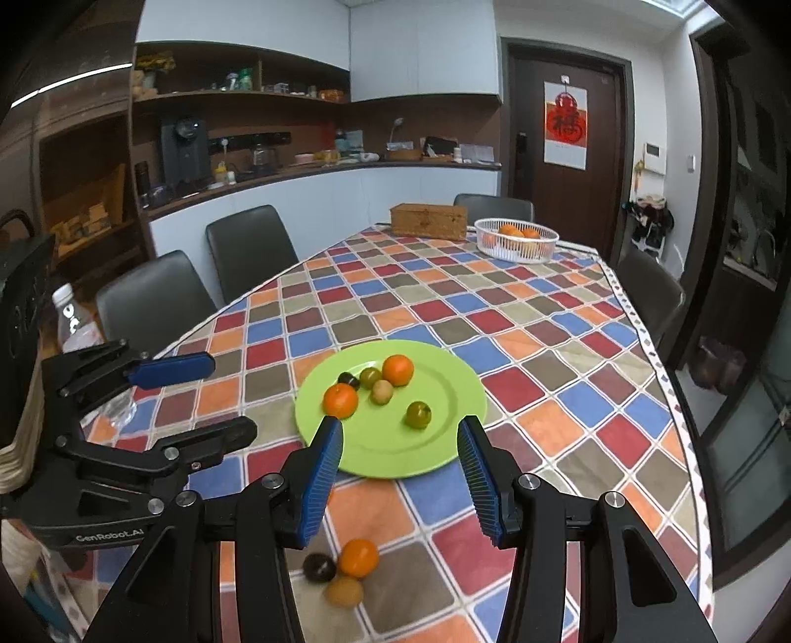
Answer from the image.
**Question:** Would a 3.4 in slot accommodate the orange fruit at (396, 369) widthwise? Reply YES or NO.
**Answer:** YES

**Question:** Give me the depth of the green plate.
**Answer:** 11.9 in

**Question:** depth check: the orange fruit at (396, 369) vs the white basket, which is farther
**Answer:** the white basket

